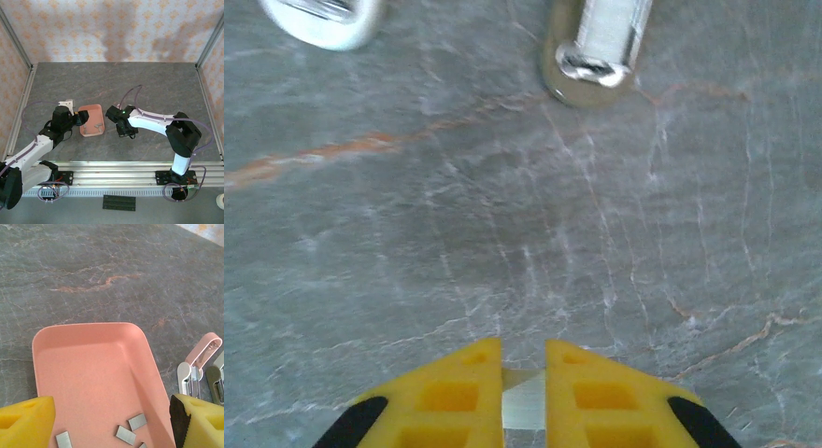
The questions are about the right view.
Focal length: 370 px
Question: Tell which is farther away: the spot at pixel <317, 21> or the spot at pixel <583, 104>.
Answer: the spot at pixel <583, 104>

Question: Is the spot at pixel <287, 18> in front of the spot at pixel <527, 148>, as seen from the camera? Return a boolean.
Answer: true

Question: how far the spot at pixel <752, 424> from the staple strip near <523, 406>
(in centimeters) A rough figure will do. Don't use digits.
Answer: thirteen centimetres

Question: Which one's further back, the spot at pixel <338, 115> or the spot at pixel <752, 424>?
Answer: the spot at pixel <752, 424>

